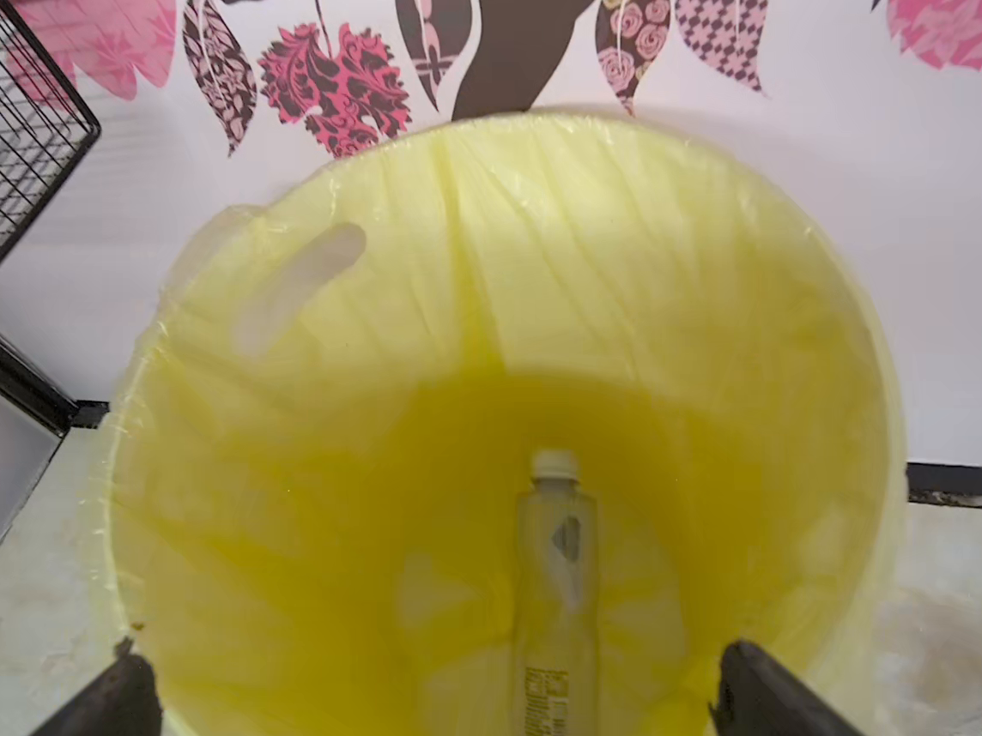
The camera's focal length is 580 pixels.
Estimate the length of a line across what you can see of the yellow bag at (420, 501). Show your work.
Physical span ~ 23.8 cm
Opposite edges: (90, 504), (903, 497)
Apparent span = sqrt((903 - 90)**2 + (504 - 497)**2) = 813 px
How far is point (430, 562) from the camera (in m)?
0.42
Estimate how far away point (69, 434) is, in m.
0.65
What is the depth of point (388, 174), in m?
0.29
